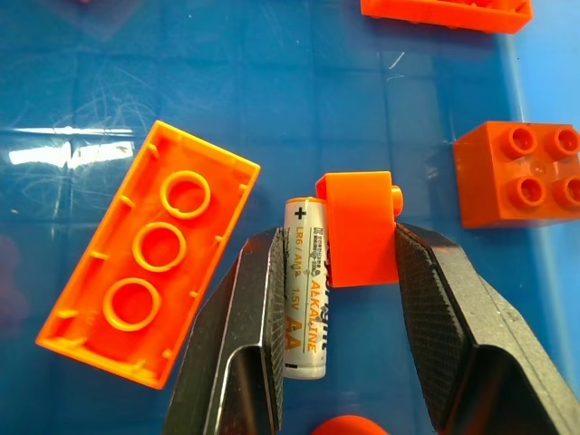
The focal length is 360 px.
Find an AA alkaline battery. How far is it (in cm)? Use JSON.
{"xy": [304, 290], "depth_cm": 9.3}
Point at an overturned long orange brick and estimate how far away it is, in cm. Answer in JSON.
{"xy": [149, 265], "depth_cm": 9.6}
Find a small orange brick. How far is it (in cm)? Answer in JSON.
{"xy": [360, 228], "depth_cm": 9.8}
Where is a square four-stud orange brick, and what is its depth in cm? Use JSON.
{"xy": [517, 173], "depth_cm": 11.4}
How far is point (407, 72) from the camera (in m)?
0.140
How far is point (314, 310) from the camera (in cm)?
9.3
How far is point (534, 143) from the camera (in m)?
0.113
